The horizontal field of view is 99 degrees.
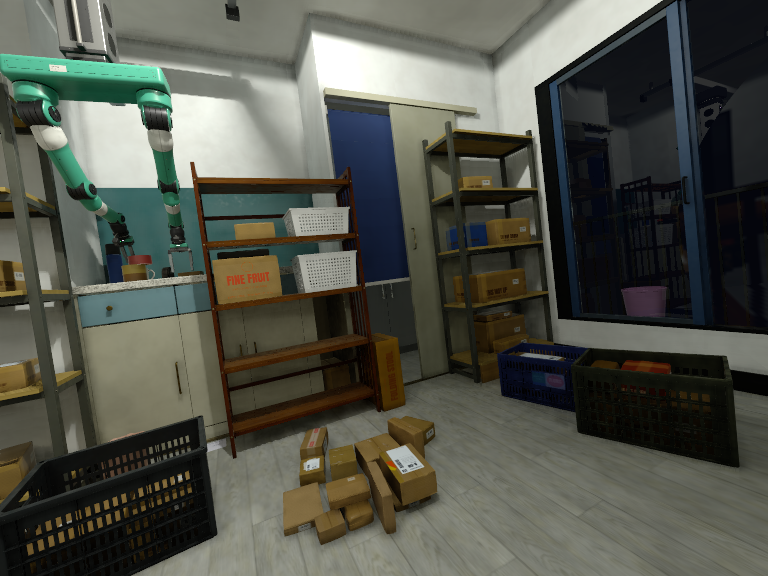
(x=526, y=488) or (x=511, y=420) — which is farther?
(x=511, y=420)

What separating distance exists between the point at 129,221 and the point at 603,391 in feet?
9.447

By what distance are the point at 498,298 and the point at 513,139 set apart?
118.7 centimetres

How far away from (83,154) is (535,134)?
3128 millimetres

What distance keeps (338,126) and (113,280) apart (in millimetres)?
1742

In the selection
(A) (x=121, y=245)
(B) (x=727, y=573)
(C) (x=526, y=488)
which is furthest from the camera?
(A) (x=121, y=245)

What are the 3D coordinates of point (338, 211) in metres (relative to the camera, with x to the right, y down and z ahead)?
(-0.262, -0.441, 1.885)

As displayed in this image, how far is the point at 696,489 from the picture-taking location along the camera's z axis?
1062 mm

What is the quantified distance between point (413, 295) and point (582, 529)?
64.48 inches

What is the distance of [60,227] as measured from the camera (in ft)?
5.145

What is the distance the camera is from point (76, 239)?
70.11 inches

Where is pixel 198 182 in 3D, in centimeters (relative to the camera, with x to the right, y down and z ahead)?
(-90.4, -51.4, 159.3)

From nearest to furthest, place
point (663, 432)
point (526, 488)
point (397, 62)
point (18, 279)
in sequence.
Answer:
1. point (526, 488)
2. point (663, 432)
3. point (18, 279)
4. point (397, 62)

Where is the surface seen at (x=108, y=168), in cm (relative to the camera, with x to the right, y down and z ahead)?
(-180.0, -78.1, 213.5)

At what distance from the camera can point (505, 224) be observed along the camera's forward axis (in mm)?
2415

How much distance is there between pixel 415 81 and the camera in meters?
2.505

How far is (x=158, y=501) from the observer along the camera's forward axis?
113.5 cm

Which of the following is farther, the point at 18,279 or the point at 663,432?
the point at 18,279

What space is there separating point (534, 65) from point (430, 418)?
2659 millimetres

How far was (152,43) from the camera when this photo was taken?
2.249 m

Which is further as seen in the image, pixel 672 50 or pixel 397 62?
pixel 397 62

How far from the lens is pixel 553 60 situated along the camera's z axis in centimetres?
234.8

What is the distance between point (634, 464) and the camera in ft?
4.002
